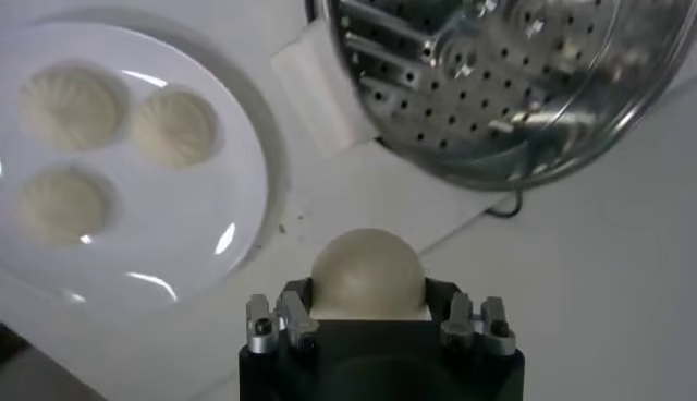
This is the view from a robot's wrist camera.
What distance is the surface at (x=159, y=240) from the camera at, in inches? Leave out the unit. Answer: 17.3
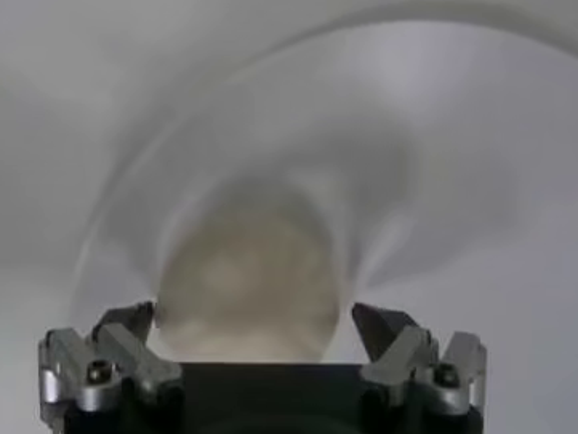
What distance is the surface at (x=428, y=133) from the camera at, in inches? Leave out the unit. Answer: 9.9
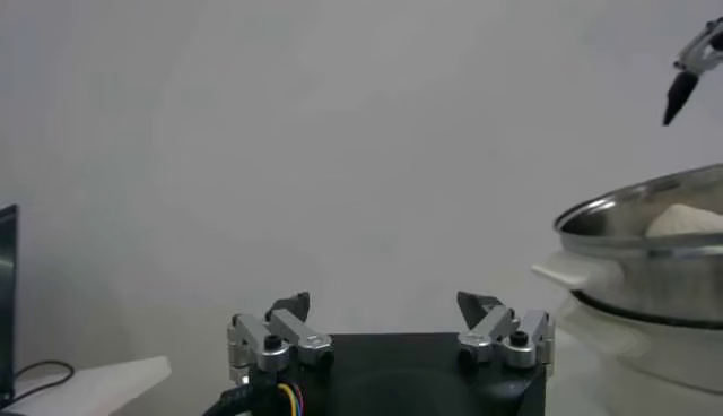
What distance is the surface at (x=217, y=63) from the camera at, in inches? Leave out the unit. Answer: 24.5
